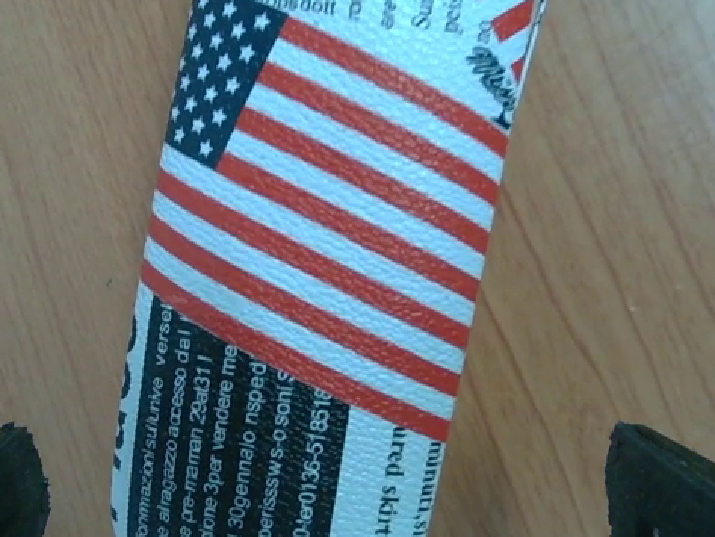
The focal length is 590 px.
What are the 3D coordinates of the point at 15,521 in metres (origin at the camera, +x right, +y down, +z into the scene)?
(-0.050, 0.037, 0.084)

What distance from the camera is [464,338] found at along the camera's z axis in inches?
4.00

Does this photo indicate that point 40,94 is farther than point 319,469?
Yes

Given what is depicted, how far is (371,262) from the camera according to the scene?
94 mm

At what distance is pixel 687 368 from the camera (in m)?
0.13

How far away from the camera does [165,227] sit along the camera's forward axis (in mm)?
101

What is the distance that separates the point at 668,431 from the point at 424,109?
8.6cm

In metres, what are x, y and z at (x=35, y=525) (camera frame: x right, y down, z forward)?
(-0.050, 0.040, 0.089)

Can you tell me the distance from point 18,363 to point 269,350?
0.09 m

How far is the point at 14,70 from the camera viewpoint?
5.59 inches

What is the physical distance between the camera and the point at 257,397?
0.317 ft

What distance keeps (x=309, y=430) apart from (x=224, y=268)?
0.03 metres

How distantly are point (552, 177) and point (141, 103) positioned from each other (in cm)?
9.6

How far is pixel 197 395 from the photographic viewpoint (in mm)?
98

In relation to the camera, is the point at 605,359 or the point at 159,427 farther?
the point at 605,359

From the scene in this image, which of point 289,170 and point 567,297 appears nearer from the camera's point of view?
point 289,170

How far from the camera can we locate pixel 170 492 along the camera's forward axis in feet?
0.33

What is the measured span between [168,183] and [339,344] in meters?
0.04

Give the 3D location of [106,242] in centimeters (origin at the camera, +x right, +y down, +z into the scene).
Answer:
(-6.2, -0.6, 14.1)

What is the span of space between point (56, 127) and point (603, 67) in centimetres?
12.7

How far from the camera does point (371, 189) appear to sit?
9.3 centimetres
